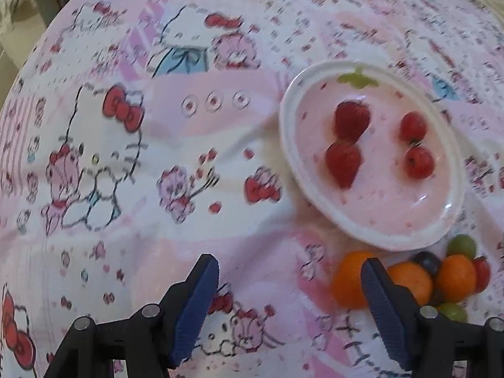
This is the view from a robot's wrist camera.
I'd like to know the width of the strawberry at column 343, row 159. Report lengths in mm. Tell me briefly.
It measures about 30 millimetres.
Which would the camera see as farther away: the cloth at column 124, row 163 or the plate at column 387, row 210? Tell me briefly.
The plate is further.
